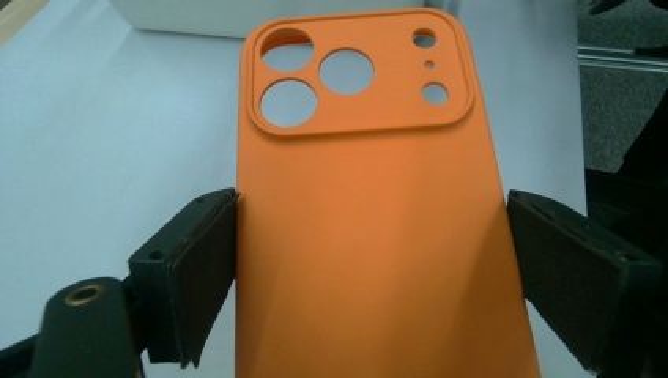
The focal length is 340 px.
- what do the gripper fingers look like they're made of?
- black plastic or rubber
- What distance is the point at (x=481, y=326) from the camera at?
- 7.7 cm
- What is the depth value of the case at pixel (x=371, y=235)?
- 8.4 cm
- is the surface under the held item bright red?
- No, the surface under it is a pale bluish white.
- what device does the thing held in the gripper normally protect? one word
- phone
